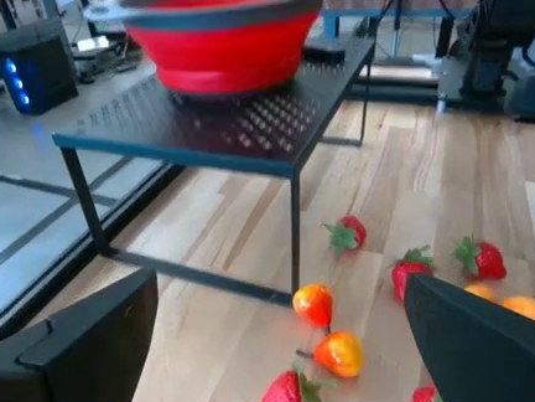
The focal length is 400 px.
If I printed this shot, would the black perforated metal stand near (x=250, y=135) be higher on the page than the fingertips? Yes.
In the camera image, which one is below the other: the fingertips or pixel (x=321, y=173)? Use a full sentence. In the camera image, the fingertips are below pixel (x=321, y=173).
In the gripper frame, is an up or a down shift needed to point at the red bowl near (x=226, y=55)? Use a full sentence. In the gripper frame, the vertical direction toward the red bowl near (x=226, y=55) is up.
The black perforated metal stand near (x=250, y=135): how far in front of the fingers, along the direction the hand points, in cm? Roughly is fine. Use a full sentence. The gripper's remaining advance to be level with the black perforated metal stand near (x=250, y=135) is 21 centimetres.
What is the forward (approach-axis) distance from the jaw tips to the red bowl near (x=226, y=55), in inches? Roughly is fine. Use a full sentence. The gripper's remaining advance to be level with the red bowl near (x=226, y=55) is 10 inches.
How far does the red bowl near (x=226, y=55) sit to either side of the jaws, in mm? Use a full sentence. The arm's lateral step to align the jaws with the red bowl near (x=226, y=55) is 29 millimetres to the left.
